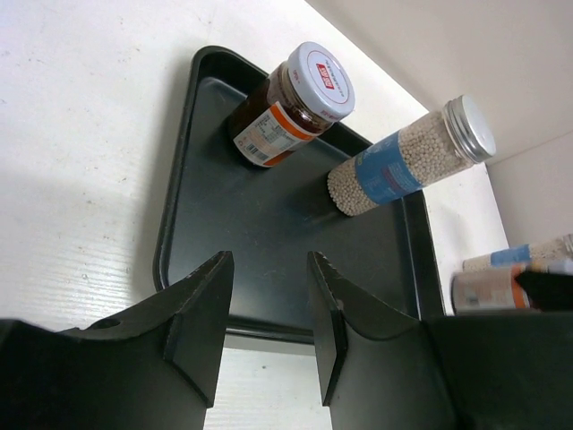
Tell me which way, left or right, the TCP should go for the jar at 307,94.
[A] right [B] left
A

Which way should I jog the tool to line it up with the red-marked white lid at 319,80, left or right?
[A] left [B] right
B

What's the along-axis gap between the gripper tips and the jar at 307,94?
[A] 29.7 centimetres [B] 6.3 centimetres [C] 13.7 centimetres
C

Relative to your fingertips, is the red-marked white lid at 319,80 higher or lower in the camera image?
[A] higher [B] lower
A

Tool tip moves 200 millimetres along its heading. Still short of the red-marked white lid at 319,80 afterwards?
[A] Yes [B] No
B

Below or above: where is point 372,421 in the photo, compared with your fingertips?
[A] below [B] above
A

